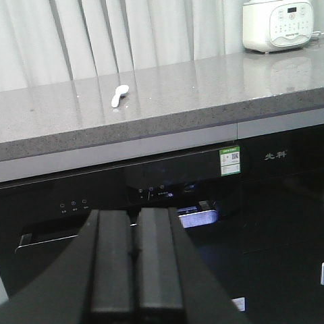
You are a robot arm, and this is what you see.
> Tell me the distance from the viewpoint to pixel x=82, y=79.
49.0 inches.
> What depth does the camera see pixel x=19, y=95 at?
43.4 inches.
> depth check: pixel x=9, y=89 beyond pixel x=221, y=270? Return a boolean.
True
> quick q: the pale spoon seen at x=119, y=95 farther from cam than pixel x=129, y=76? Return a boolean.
False
